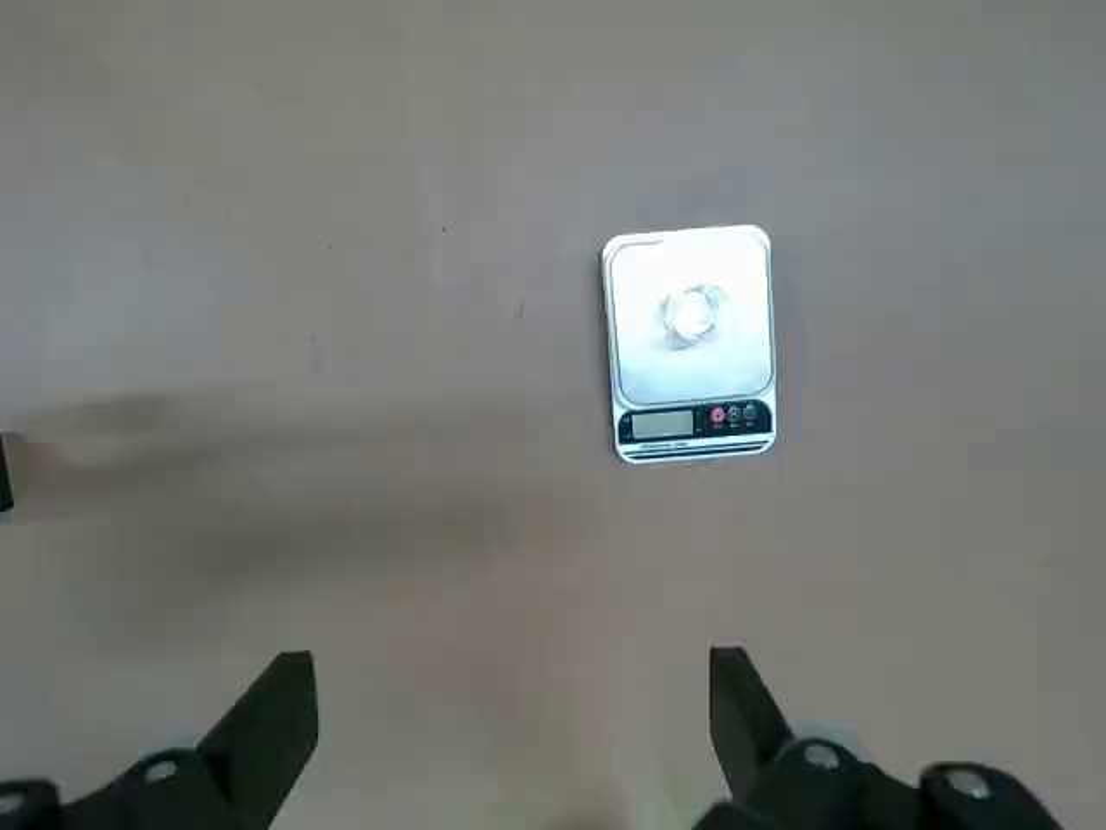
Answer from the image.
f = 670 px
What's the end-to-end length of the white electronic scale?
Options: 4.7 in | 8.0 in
8.0 in
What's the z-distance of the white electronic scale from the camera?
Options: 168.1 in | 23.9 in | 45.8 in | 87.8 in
23.9 in
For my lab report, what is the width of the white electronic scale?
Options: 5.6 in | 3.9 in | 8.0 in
5.6 in
